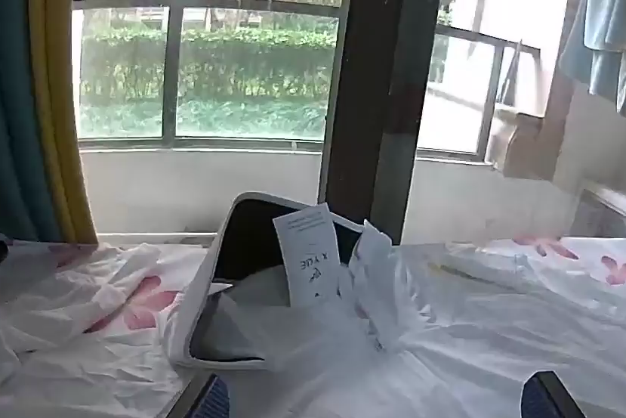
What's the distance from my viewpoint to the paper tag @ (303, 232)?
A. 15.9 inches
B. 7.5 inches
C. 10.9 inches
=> A. 15.9 inches
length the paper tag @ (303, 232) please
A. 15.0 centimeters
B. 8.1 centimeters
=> B. 8.1 centimeters
